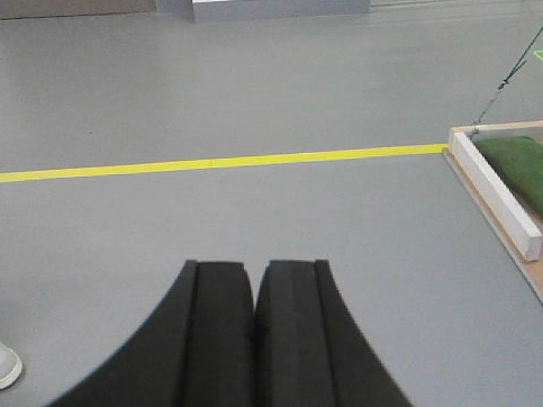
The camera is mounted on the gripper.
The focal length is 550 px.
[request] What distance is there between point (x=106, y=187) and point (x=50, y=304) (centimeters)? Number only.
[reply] 46.6
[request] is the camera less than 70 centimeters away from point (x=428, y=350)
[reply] no
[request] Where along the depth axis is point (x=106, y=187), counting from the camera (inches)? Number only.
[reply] 66.7
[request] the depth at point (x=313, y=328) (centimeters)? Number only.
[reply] 10.9
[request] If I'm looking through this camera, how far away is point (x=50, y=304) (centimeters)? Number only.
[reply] 132.6
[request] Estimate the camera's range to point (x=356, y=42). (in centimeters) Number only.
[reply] 256.6
